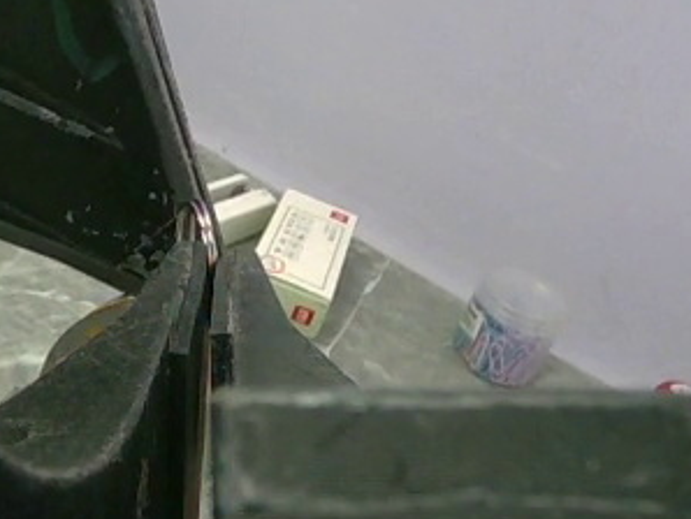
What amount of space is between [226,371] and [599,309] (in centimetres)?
61.6

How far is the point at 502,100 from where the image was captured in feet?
2.147

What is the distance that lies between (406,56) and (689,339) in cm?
27.8

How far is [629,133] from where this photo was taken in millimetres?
625

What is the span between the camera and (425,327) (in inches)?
25.13

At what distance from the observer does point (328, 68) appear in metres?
0.705

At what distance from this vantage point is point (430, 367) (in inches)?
23.64

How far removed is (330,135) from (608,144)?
0.693ft

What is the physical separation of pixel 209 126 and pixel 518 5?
28.3 centimetres

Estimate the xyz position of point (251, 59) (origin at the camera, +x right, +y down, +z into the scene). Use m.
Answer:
(-0.077, -0.164, 0.730)

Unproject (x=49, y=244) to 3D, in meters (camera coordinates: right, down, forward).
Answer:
(-0.053, -0.003, 0.160)

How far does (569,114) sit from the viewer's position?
637 mm

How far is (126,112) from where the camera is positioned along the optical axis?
153 mm

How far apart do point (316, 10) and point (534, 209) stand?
0.727 feet

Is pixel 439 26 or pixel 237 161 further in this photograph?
pixel 237 161

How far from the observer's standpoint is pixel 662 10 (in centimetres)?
58.8

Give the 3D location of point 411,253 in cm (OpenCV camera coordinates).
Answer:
(5.0, -0.6, 72.7)

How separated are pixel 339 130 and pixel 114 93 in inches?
22.57

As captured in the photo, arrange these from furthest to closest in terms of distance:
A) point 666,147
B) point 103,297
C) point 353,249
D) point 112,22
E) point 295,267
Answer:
1. point 353,249
2. point 666,147
3. point 295,267
4. point 103,297
5. point 112,22

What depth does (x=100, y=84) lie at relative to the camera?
5.90 inches

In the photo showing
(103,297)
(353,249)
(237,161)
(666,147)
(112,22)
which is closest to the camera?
(112,22)

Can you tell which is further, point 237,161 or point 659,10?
point 237,161

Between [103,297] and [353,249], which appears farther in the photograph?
[353,249]
